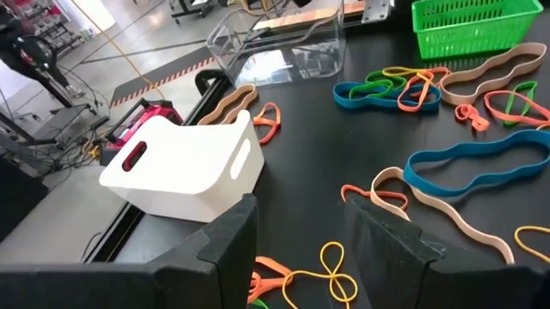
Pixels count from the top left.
[request] Would turning the camera to the left make the bright green basket at pixel [461, 27] drift toward the edge of the frame?
[reply] yes
[request] Hooking the bright green basket at pixel [461, 27] and towing it leftward across the picture would take it which way, toward the centre or away from the centre?
[reply] toward the centre
